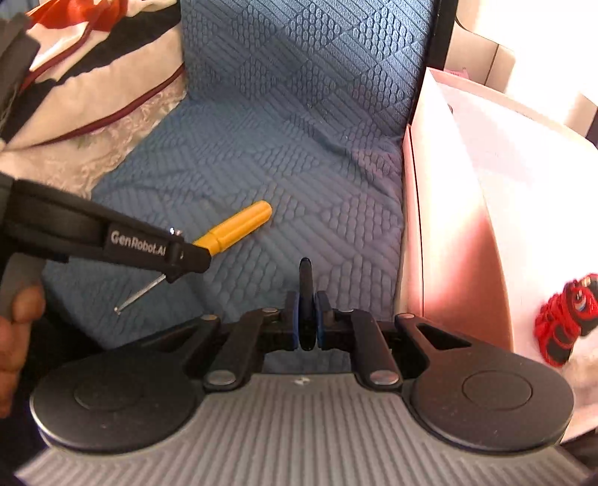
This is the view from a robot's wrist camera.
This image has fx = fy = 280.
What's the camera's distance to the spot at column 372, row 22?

Depth: 25.7 centimetres.

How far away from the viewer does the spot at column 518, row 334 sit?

Looks like 19.1 centimetres.

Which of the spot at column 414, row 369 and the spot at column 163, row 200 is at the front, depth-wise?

Pretty sure it's the spot at column 414, row 369.

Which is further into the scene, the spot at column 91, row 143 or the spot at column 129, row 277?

It's the spot at column 91, row 143.

